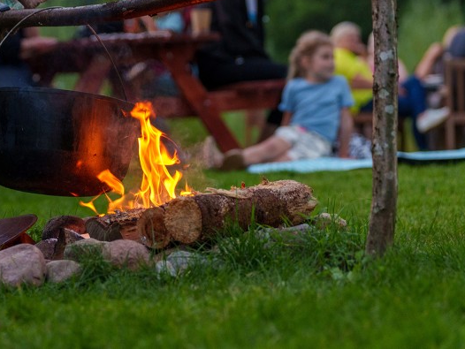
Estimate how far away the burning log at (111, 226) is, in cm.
406.6
